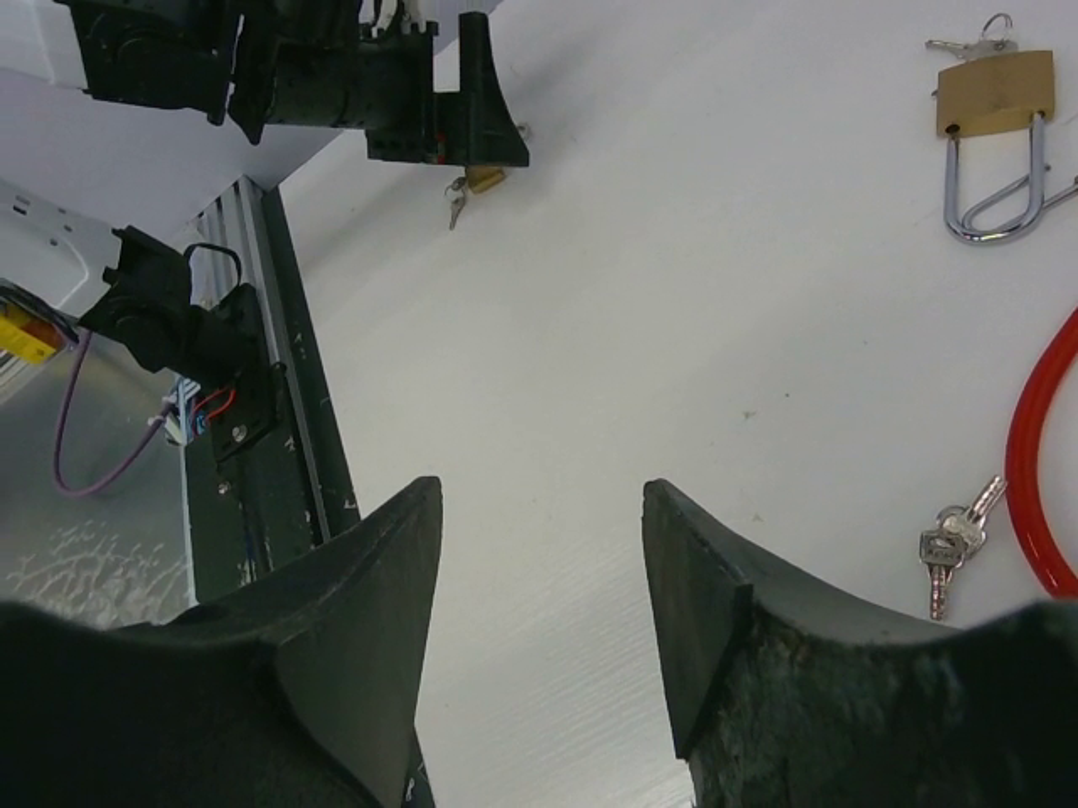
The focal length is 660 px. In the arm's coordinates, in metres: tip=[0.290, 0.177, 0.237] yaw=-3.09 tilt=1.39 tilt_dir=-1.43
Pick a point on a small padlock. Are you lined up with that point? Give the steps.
Small padlock: at (994, 93)
Going straight down, the gripper lands at: (748, 645)
Offset right in the image ≈ 0.187 m
Offset up in the image ≈ 0.285 m
Image right, in the arm's axes = (cos(yaw), sin(yaw)) = (cos(-3.09), sin(-3.09)) = (-0.999, -0.052)
Image up, in the arm's axes = (-sin(yaw), cos(yaw)) = (0.052, -0.999)
Move = offset right · image right + offset up · image up = 0.187 · (-0.999, -0.052) + 0.285 · (0.052, -0.999) = (-0.172, -0.294) m
Goal = tip + move = (0.290, 0.177) + (-0.172, -0.294) = (0.118, -0.117) m
Length of the move = √((-0.172)² + (-0.294)²) = 0.341 m
Lined up (within 0.02 m)? 0.341 ≥ 0.02, so no
